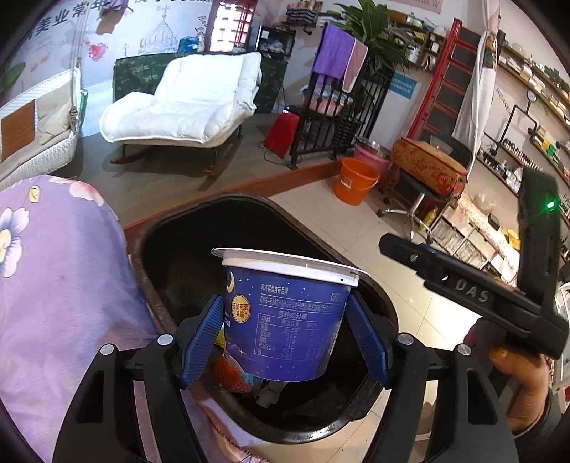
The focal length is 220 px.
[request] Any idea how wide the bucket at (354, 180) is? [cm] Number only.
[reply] 24.3
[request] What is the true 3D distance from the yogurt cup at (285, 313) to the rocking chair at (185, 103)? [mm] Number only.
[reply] 1454
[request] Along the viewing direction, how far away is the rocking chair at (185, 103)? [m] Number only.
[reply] 1.068
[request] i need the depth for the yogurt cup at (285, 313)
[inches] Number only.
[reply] 3.5
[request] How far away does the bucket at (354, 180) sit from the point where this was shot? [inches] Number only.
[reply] 53.1
